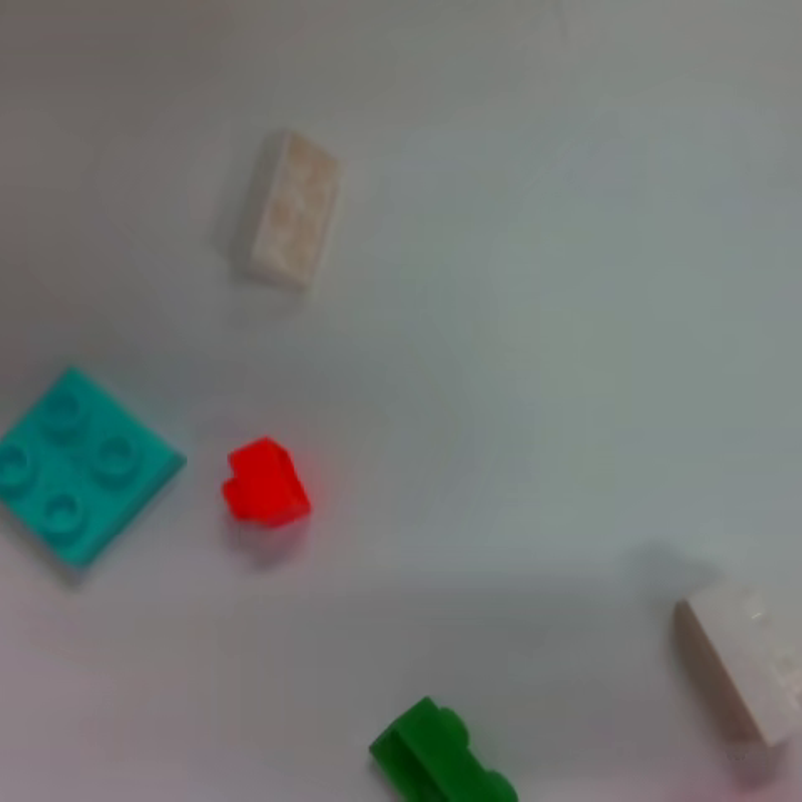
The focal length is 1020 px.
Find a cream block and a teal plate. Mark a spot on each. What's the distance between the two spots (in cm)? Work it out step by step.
Cream block: at (293, 211), depth ≈ 22.7 cm
Teal plate: at (77, 463), depth ≈ 21.8 cm
Difference in the image plane ≈ 7.1 cm
Depth difference = 22.7 - 21.8 = 0.9 cm
Total distance = √(difference in the image plane² + depth difference²) = √(7.1² + 0.9²) = 7.2 cm
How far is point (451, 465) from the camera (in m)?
0.223
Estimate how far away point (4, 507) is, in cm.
22.6
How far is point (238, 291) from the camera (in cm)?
23.4
